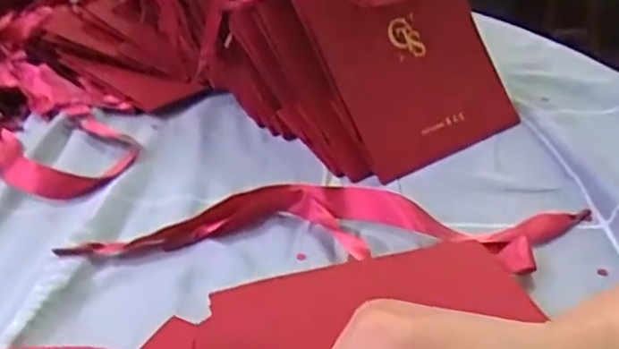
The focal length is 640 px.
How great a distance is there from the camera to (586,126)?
470 mm

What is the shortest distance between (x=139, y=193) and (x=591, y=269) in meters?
0.274

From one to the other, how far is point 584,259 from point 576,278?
0.015 metres

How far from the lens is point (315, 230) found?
35.9cm

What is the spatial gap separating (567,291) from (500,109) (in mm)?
193

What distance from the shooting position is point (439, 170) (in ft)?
1.389

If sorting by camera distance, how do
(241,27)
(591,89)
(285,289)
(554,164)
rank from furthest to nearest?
1. (591,89)
2. (241,27)
3. (554,164)
4. (285,289)

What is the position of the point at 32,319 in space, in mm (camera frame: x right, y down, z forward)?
(-132, 69, 305)

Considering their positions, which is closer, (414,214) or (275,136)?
(414,214)

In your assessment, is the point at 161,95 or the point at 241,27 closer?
the point at 241,27

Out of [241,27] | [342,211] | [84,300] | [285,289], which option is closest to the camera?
[285,289]

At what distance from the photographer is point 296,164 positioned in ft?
1.459

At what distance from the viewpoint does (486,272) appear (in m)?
0.307

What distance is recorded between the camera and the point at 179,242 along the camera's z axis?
367 mm

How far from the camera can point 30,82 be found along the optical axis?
556 mm

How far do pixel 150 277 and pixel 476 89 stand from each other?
0.271 m

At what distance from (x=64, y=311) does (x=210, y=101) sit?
260 millimetres

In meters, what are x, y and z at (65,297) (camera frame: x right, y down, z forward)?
(-0.124, 0.063, 0.325)

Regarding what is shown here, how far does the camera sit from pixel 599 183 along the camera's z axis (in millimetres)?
388

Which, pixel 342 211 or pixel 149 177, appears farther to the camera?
pixel 149 177

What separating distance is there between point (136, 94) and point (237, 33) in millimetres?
137

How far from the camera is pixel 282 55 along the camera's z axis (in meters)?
0.436

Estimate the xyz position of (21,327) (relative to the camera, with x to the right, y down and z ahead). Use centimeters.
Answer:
(-13.6, 7.2, 30.1)
